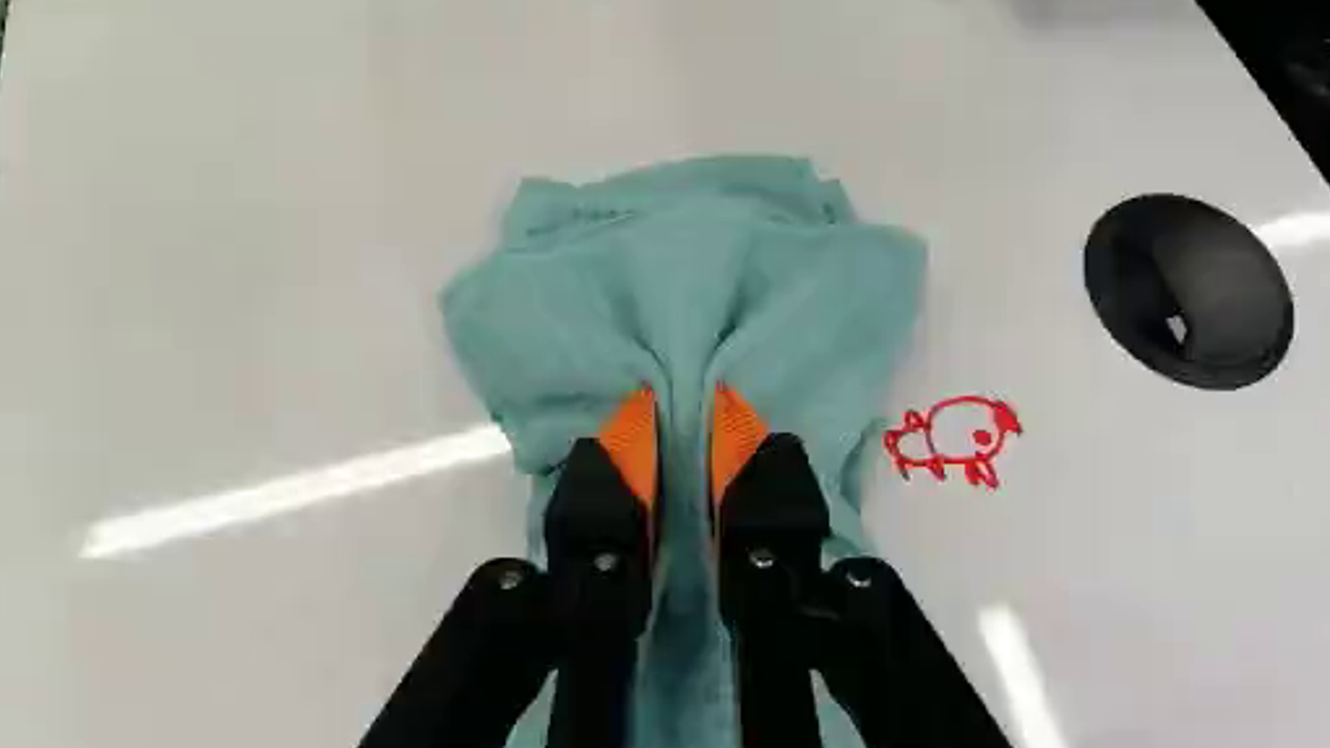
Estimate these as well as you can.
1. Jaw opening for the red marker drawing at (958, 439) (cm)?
approx. 4.4 cm
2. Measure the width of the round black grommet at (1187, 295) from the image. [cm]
approx. 9.1 cm
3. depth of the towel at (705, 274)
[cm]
approx. 20.1 cm
